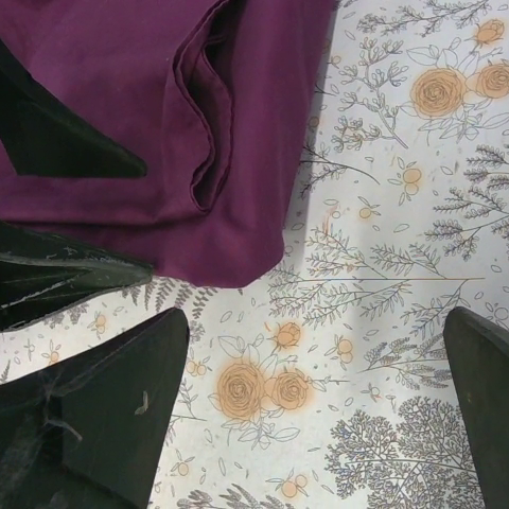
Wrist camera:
Question: Distance from the jaw tips to the cloth at (183, 73) along the approach axis, in cm? Format: JSON
Answer: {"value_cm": 20.8}

Question: how much do we shift the wrist sideways to center the fingers on the cloth at (183, 73)
Answer in cm. Format: JSON Count right as positive.
Answer: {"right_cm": -8.9}

